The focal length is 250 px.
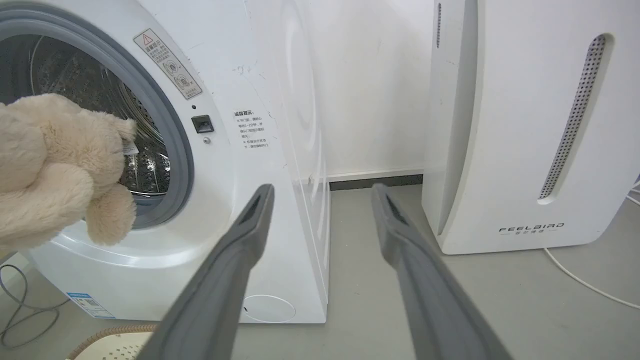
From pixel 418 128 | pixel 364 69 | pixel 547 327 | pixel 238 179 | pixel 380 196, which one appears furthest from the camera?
pixel 418 128

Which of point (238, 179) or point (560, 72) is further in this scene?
point (560, 72)

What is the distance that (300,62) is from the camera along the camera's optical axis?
1.667ft

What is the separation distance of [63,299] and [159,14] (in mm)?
951

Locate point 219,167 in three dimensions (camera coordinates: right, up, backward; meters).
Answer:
(-0.140, 0.013, -0.346)

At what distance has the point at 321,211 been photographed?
617 millimetres

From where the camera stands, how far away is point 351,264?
2.233 ft

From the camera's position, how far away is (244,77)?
25.9 centimetres

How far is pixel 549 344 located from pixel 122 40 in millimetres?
842

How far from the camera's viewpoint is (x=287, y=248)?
15.78 inches

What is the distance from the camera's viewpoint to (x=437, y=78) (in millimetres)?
525

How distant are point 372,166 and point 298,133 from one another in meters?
0.539

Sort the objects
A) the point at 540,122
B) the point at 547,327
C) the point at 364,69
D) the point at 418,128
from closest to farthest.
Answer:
the point at 540,122 < the point at 547,327 < the point at 364,69 < the point at 418,128

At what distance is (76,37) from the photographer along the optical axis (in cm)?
26.0

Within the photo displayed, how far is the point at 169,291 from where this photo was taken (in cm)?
49.6

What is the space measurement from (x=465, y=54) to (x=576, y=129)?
24.0cm

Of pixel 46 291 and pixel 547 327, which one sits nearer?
pixel 547 327

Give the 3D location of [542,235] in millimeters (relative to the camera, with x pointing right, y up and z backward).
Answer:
(540, -140, -576)

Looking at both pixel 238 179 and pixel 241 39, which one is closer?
pixel 241 39

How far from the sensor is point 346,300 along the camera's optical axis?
0.594 meters

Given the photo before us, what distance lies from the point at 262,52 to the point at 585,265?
2.754 feet

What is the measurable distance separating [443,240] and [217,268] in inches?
26.16

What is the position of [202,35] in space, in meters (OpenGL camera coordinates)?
(-0.115, 0.140, -0.240)
